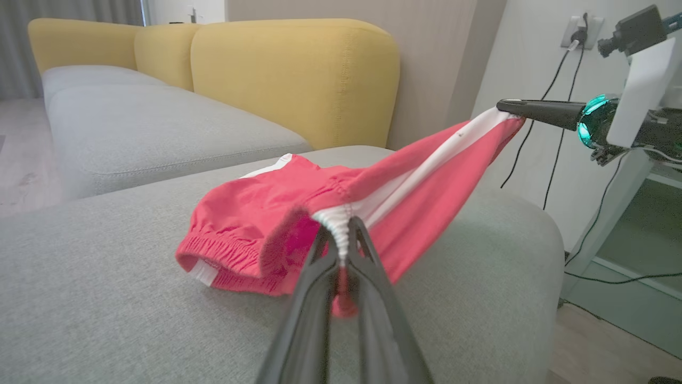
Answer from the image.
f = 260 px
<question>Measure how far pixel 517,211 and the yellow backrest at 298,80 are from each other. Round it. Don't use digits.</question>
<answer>seventy-two centimetres</answer>
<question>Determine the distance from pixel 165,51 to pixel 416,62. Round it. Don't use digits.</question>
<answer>one hundred fifty-five centimetres</answer>
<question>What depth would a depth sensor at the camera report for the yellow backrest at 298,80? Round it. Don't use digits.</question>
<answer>eighty-four centimetres</answer>
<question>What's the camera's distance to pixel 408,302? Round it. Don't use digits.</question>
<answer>twenty-three centimetres</answer>
